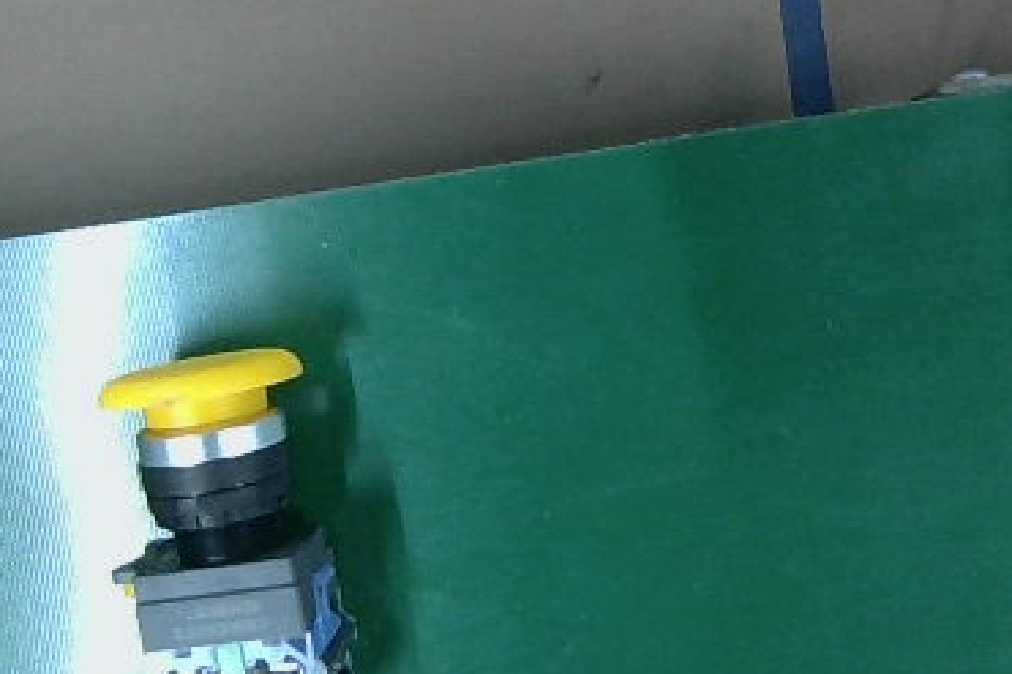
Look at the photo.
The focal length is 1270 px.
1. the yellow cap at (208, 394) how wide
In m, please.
0.015 m
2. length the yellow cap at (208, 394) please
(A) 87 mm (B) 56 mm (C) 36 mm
C
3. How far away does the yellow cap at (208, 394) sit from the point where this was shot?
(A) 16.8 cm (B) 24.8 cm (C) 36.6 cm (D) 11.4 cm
B
